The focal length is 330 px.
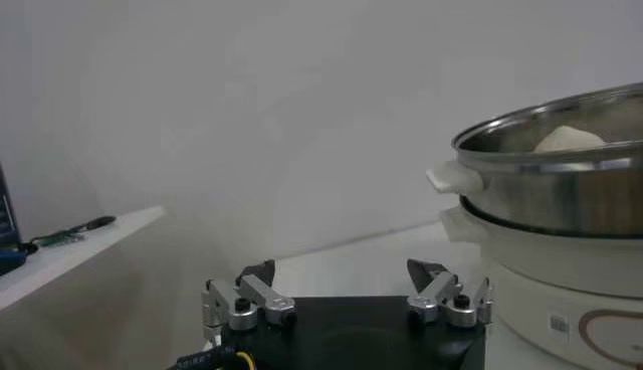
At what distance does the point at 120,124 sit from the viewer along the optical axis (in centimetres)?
70.5

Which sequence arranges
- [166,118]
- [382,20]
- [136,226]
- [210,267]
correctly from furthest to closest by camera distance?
[210,267] > [166,118] > [382,20] > [136,226]

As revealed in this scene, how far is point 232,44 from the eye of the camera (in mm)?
654

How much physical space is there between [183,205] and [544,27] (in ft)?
2.70

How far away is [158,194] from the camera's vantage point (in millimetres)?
746

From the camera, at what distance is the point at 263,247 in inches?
30.33

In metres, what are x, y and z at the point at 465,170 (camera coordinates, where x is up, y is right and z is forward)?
(0.018, 0.147, 0.343)

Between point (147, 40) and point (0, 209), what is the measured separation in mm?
416

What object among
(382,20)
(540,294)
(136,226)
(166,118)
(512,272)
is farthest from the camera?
(166,118)

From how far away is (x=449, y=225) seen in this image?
1.234 feet

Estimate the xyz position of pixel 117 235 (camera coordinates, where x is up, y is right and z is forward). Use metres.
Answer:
(-0.079, -0.346, 0.545)

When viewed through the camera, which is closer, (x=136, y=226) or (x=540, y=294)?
(x=540, y=294)

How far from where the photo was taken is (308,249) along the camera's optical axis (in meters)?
0.76

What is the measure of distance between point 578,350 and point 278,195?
0.57m

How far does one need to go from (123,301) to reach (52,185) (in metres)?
0.32

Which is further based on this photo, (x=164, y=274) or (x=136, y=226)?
(x=164, y=274)

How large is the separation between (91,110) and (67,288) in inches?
18.34

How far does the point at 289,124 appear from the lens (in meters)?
0.69

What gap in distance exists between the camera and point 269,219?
0.75 metres

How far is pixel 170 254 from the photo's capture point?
78.8 centimetres

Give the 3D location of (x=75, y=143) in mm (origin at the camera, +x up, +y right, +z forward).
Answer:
(99, -549, 721)

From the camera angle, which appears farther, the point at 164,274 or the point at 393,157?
the point at 164,274

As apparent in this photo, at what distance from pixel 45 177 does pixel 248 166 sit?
47.2 centimetres
